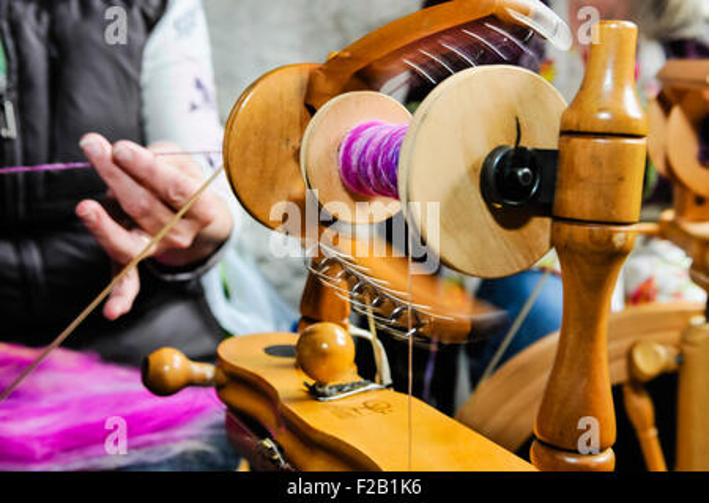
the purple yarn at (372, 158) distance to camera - 25.5 inches
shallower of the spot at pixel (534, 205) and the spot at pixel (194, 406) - The spot at pixel (534, 205)
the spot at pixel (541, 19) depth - 22.6 inches
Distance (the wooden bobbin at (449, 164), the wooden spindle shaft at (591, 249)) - 3.6 inches
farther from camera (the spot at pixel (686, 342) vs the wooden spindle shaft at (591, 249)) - The spot at pixel (686, 342)
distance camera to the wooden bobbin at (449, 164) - 22.0 inches
